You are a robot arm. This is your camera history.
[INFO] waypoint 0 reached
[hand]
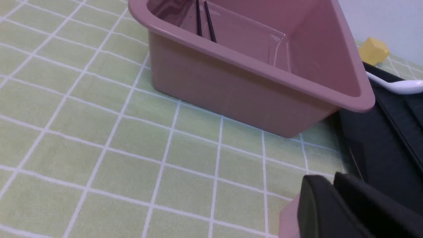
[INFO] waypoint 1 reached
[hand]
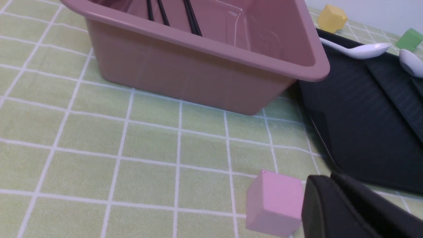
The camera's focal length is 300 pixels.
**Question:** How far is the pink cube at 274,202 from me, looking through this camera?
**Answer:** 22 centimeters

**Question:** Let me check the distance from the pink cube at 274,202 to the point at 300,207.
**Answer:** 2 centimeters

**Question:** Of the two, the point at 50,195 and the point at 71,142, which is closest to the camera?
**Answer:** the point at 50,195

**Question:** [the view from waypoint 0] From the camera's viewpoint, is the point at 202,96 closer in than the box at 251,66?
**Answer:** no

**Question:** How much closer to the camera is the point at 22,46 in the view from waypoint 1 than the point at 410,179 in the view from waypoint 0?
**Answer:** 7 centimeters

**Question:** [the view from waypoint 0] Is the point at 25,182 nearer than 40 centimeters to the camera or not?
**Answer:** yes

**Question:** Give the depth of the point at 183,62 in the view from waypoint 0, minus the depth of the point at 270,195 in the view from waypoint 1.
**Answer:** 4 centimeters

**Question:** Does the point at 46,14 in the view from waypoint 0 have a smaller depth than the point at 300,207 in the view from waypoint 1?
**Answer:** no

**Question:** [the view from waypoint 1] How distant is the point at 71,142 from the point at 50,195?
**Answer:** 5 centimeters

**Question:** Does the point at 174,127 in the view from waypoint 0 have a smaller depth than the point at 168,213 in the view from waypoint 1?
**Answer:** no

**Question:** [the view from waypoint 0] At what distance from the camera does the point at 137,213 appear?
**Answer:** 21 centimeters

